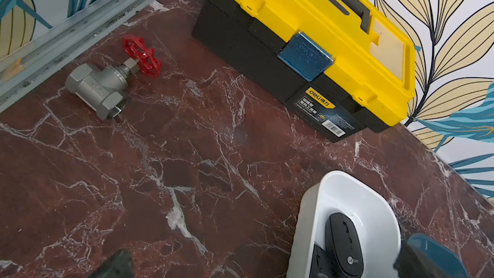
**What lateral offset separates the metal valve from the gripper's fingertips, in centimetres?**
20.2 centimeters left

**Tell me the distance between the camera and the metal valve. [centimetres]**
33.8 centimeters

